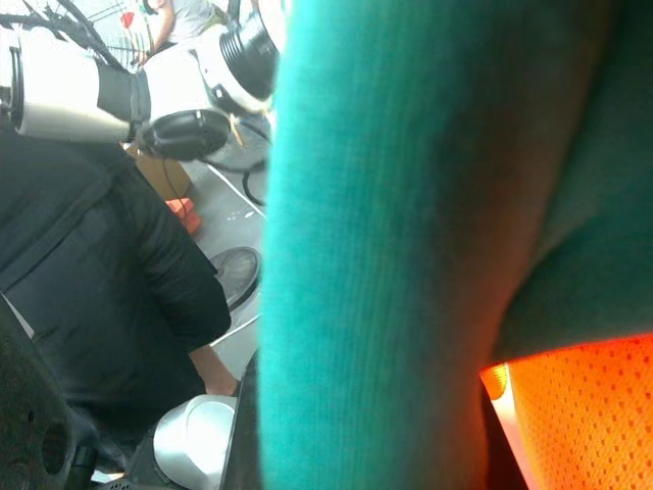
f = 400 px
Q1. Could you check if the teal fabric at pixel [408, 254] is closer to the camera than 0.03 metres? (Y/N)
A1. N.

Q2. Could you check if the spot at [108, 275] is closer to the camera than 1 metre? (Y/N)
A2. Y.

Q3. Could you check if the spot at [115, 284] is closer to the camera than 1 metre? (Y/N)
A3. Y.

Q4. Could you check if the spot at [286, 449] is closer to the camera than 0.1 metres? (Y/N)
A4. Y.

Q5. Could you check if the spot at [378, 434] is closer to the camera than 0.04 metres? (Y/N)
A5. N.

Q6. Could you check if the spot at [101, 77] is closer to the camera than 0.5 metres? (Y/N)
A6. Y.

